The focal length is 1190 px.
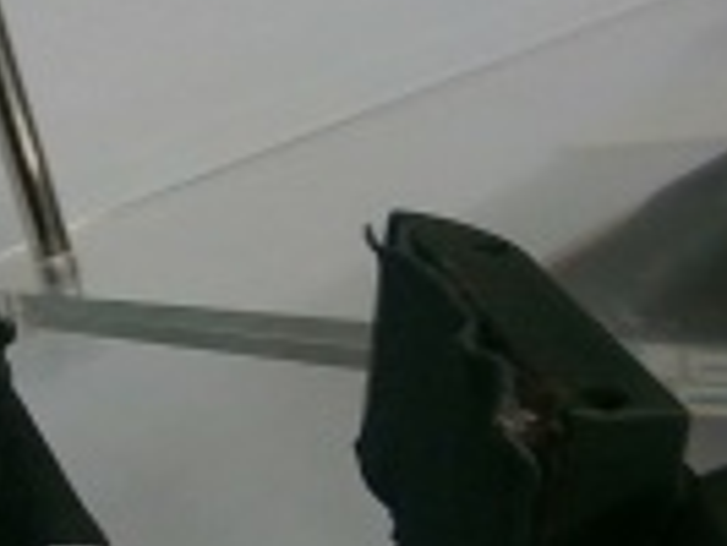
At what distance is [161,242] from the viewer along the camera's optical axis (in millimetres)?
199

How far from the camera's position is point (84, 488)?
16.0 centimetres

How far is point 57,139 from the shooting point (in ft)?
0.684

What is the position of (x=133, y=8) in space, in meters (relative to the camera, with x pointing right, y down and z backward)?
(-0.048, -0.056, -0.246)

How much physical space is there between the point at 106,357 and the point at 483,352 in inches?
3.99

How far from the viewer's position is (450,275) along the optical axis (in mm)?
98

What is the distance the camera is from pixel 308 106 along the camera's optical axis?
0.243m

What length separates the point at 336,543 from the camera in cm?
17.1

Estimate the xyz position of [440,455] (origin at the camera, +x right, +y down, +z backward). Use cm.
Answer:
(0.5, 1.4, -9.3)

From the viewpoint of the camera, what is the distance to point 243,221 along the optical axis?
21.1 cm

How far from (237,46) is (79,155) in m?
0.055

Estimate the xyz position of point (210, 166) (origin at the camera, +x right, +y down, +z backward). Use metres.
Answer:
(-0.029, -0.020, -0.218)

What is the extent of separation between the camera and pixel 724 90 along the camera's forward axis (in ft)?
1.004

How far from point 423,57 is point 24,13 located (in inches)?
3.52

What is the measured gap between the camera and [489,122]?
26.2 cm
